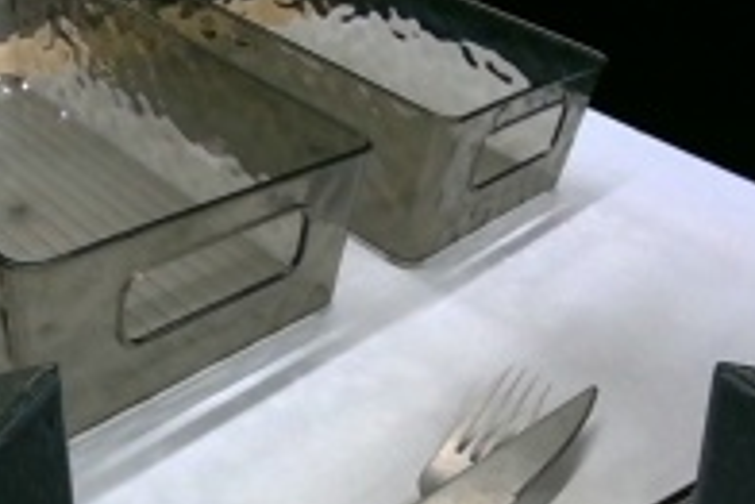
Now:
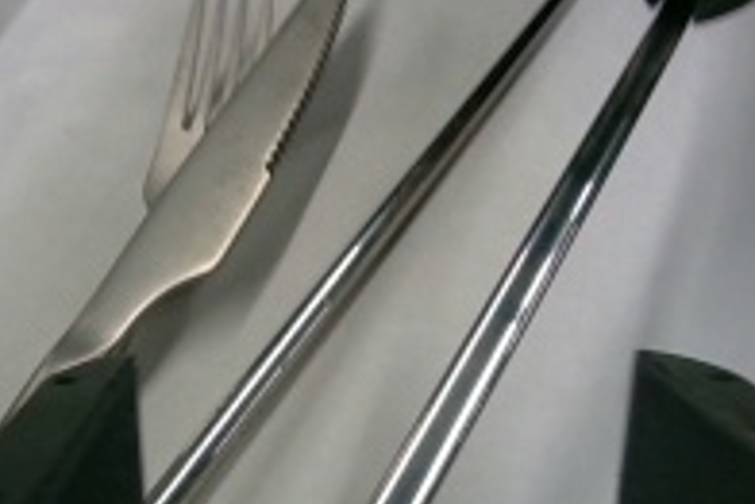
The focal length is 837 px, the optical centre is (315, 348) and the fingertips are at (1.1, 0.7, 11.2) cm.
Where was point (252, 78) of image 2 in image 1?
[515, 441]
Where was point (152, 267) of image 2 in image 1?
out of view
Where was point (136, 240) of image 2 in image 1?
[422, 502]
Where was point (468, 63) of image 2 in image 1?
[642, 488]
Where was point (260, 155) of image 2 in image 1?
[511, 486]
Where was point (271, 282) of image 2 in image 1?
out of view
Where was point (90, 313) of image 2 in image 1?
out of view
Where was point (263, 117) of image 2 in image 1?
[518, 465]
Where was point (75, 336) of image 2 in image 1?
out of view
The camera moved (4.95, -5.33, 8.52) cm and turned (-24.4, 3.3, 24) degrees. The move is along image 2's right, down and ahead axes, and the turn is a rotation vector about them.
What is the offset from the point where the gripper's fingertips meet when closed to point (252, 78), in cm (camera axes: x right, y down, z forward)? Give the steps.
In image 1: (515, 441)
Lens distortion: small
Corrected for the turn = (515, 441) rotated by (24.4, -3.3, -24) degrees = (421, 0)
Shift in x = 421 - 252 = 169 px
Pixels from centre = 421 - 315 = 106 px
Depth = (focal length × move right - pixels from centre × move ahead) / shift = (837 × 4.95 - 106 × 8.52) / 169 = (4143.15 - 903.12) / 169 = 3240.03 / 169 = 19.2 cm
Right of the camera = (x - centre x) × depth / focal length = (252 - 315) × 19.2 / 837 = -1.4 cm
Down from the camera = (y - centre y) × depth / focal length = (78 - 348) × 19.2 / 837 = -6.2 cm
Offset = (right, down, depth) - fingertips = (-1.4, -6.2, 19.2) - (1.1, 0.7, 11.2) = (-2.5, -6.9, 8.0) cm
Would closing now pinch that exact spot? no
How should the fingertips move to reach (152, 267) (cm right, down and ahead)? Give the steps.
In image 1: out of view, so can't triangulate
Depth by eye ≈ 17.0 cm
Right of the camera = (x - centre x) × depth / focal length = (152 - 315) × 17.0 / 837 = -3.3 cm
Down from the camera = (y - centre y) × depth / focal length = (267 - 348) × 17.0 / 837 = -1.6 cm
Offset = (right, down, depth) - fingertips = (-3.3, -1.6, 17.0) - (1.1, 0.7, 11.2) = (-4.4, -2.3, 5.8) cm
Would closing now pinch that exact spot? no
